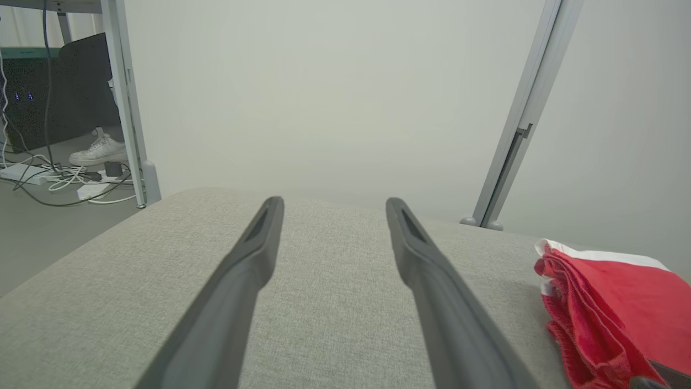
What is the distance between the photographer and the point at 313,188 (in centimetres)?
80.3

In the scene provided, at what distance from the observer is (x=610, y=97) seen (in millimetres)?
576

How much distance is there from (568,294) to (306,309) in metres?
0.231

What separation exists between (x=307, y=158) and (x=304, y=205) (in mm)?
330

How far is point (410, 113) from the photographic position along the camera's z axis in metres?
0.664

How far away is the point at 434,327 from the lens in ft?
0.214

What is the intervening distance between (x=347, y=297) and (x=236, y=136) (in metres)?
0.649

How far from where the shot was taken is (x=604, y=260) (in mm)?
265

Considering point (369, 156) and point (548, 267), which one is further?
point (369, 156)

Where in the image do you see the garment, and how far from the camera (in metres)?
[613, 305], 0.214 metres

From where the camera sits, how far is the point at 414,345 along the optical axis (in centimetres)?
23.6

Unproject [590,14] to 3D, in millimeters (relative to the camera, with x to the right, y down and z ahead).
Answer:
(499, -367, 521)

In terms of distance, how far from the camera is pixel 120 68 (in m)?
0.781

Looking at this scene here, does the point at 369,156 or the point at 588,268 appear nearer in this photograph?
the point at 588,268

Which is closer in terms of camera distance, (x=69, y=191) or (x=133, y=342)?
(x=133, y=342)

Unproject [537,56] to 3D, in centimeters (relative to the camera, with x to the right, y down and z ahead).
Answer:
(41.6, -29.9, 57.0)

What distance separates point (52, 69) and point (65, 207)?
73.9cm

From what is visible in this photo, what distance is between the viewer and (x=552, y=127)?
2.047ft
